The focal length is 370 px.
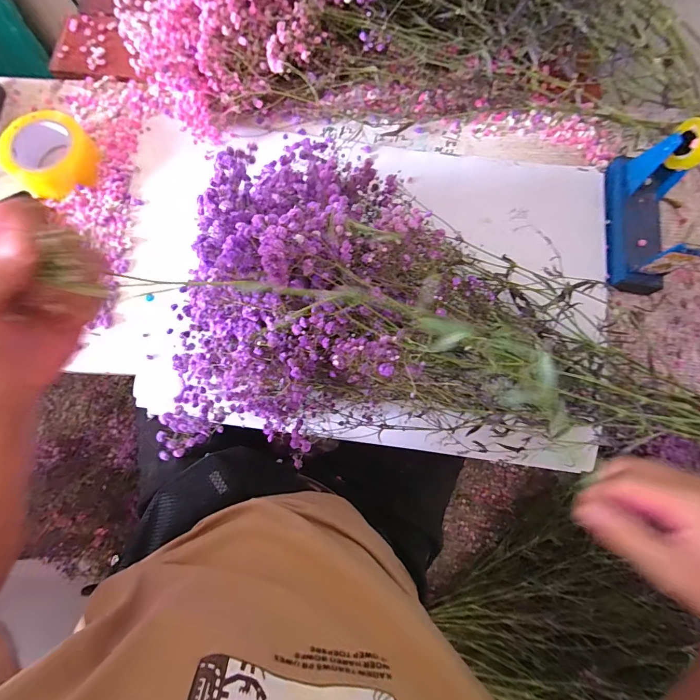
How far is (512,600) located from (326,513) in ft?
2.603

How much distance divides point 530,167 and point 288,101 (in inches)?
15.54

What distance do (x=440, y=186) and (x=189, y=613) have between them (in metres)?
0.593

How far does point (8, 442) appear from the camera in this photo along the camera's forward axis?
0.255 m

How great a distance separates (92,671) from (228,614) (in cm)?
8.2

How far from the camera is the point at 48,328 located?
22.7 centimetres

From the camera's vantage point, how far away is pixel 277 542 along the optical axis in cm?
33.6

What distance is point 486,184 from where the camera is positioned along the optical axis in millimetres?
582

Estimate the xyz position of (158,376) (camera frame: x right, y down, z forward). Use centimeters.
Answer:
(-25.9, 3.5, 49.6)

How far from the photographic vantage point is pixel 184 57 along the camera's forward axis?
0.516 m

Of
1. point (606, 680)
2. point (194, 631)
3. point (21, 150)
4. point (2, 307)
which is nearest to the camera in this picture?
point (2, 307)

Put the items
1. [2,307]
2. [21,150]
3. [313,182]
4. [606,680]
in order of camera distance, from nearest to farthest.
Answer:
[2,307], [313,182], [21,150], [606,680]

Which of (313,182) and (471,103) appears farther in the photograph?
(471,103)

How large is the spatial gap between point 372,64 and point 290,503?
0.616 m

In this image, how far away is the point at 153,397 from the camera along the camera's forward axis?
1.629 feet

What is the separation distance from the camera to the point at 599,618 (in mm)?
902

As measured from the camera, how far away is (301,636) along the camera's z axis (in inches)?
10.28

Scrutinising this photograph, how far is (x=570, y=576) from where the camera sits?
37.01 inches

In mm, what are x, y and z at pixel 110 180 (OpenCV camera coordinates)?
(-357, -253, 539)

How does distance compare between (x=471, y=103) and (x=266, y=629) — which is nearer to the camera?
(x=266, y=629)

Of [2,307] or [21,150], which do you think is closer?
[2,307]

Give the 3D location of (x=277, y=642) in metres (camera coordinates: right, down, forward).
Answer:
(-0.049, 0.193, 0.251)

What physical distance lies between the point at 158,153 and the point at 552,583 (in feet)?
3.960
